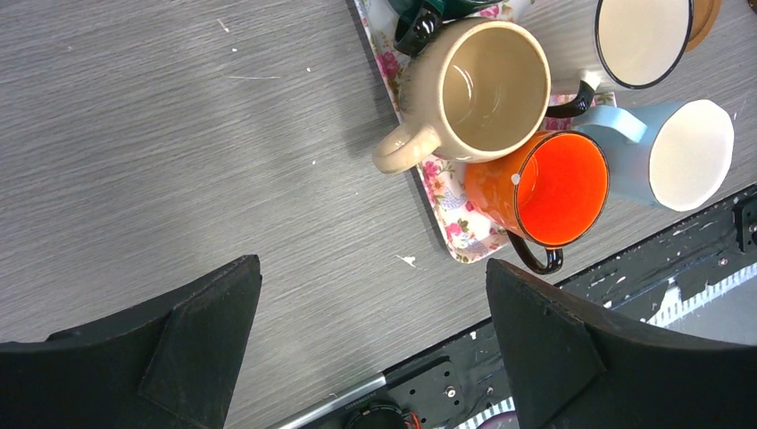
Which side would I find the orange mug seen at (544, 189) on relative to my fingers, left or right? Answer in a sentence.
In this image, the orange mug seen at (544, 189) sits on the gripper's right.

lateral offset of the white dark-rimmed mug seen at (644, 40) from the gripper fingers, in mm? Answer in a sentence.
For the fingers to line up with the white dark-rimmed mug seen at (644, 40), the hand should shift 199 mm to the right.

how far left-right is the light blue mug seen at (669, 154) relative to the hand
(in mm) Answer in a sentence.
The horizontal offset in the image from the tool tip to the light blue mug seen at (669, 154) is 217 mm to the right.

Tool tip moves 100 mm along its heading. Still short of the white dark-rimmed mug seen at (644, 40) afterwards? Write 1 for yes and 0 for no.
1

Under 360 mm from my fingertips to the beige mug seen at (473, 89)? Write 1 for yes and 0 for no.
1

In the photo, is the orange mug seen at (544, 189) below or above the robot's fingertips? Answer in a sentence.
The orange mug seen at (544, 189) appears above the robot's fingertips in the photo.

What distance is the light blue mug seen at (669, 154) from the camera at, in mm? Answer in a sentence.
The range from the camera to the light blue mug seen at (669, 154) is 281 mm.

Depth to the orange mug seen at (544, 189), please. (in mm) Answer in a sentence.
The orange mug seen at (544, 189) has a depth from the camera of 351 mm.

